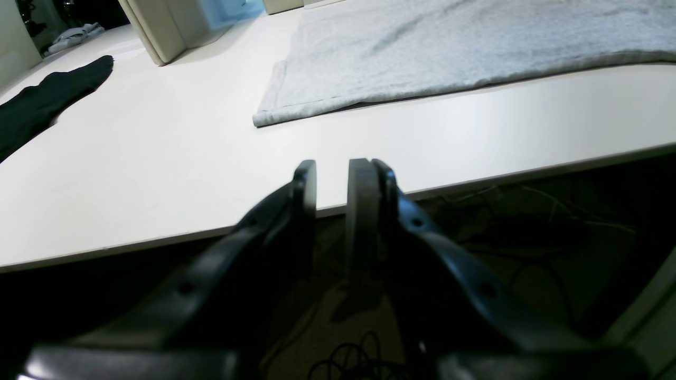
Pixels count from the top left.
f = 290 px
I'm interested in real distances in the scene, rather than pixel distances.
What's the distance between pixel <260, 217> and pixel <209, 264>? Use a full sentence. The actual distance between pixel <260, 217> and pixel <209, 264> is close to 21 mm.
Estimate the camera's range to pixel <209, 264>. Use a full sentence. As far as I can tell, pixel <209, 264> is 67 mm from the camera.
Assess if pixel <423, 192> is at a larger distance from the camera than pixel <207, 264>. yes
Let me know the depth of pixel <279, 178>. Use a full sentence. Seen from the camera, pixel <279, 178> lies at a depth of 223 mm.
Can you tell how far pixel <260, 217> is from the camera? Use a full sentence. The scene depth at pixel <260, 217> is 85 mm.
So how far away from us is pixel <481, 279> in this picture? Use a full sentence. The depth of pixel <481, 279> is 65 mm.
